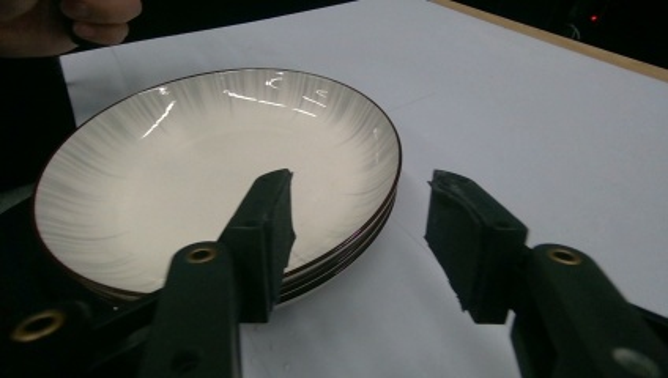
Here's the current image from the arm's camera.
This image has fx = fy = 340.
- more distant of pixel (169, 109) / pixel (237, 248): pixel (169, 109)
- measured distance pixel (170, 185) to pixel (539, 322) (metres): 0.211
- distance pixel (237, 248) to pixel (355, 309) (metres): 0.104
- depth at pixel (355, 309) (metres): 0.164
- distance from camera to pixel (345, 177) (metres): 0.209
- pixel (539, 322) vs pixel (170, 185) closest: pixel (539, 322)
- pixel (520, 248)–pixel (169, 109) distance (metres): 0.238
